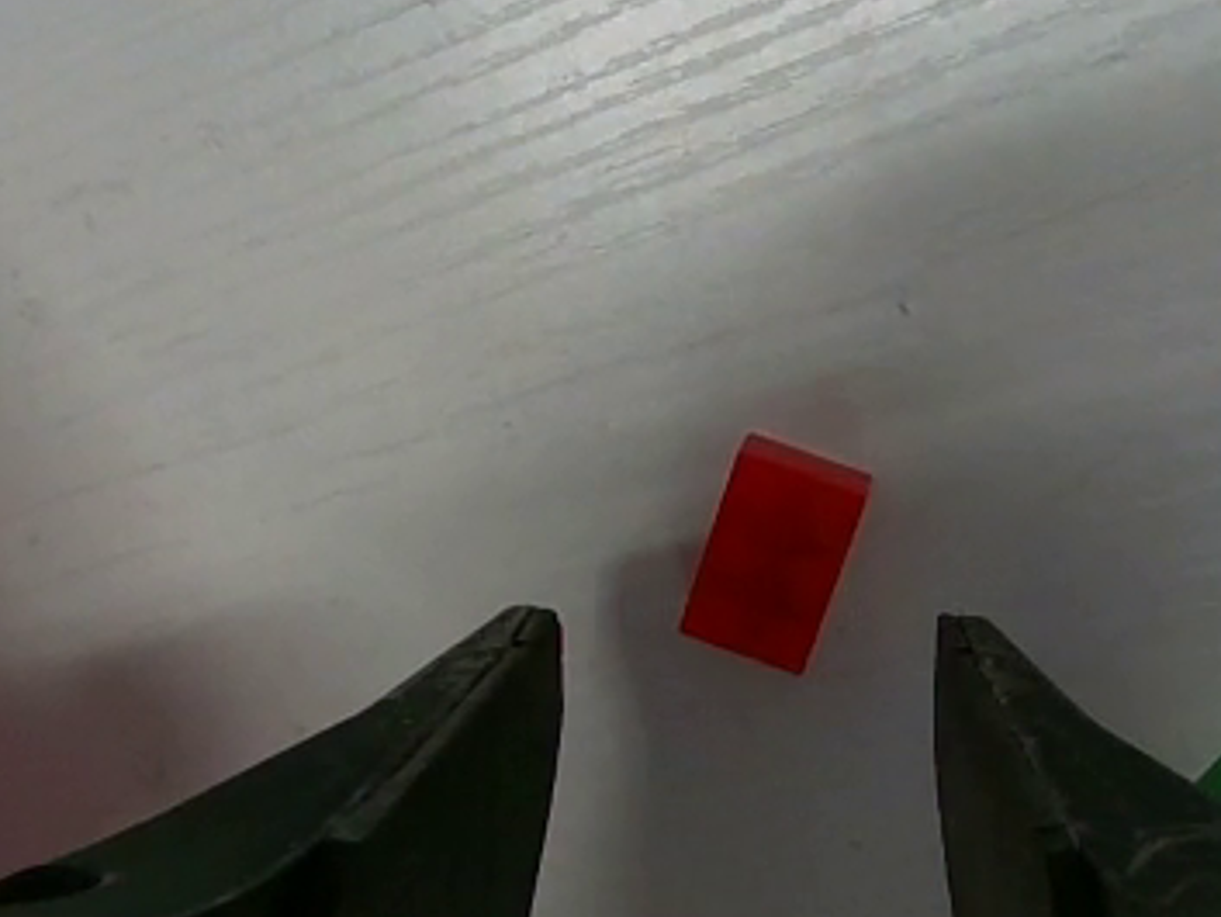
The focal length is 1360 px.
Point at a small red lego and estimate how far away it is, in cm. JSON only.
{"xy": [779, 551], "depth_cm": 15.9}
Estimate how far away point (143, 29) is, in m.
0.158
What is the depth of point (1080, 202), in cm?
15.2
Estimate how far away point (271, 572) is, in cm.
17.5
